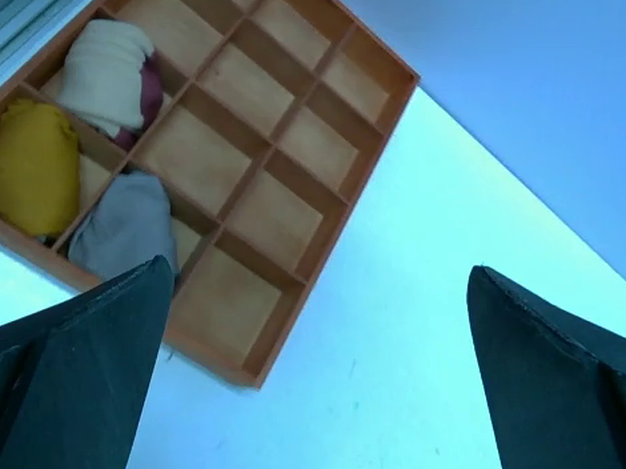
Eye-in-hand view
<question>Less than 20 centimeters from the camera: is that where the spot at (297, 79) is?</question>
<answer>no</answer>
<question>is the camera less than 20 centimeters away from the spot at (370, 168)</question>
<answer>no</answer>
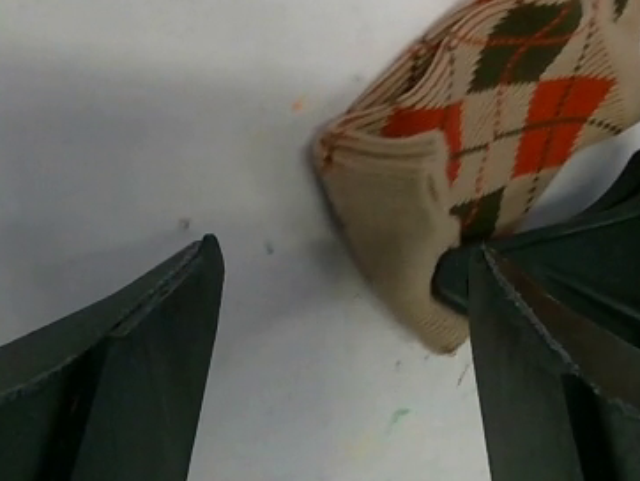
<question>Less than 41 centimeters from the camera: is that where the spot at (308, 476) is?</question>
<answer>yes</answer>
<question>is the camera less than 30 centimeters away from the spot at (200, 374)</question>
<answer>yes</answer>
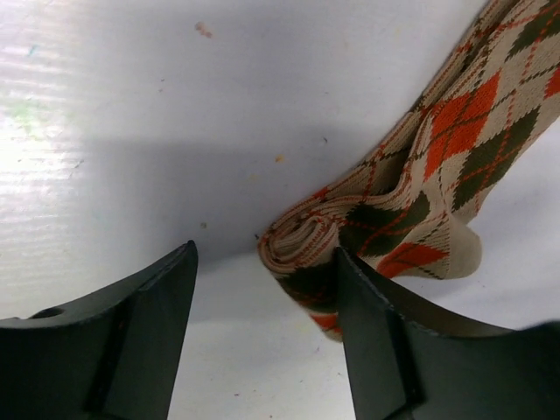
<question>Less than 16 centimeters from the camera: is that where the spot at (130, 83) is?</question>
<answer>yes</answer>
<question>is the camera less than 24 centimeters away from the spot at (90, 149)</question>
<answer>yes</answer>
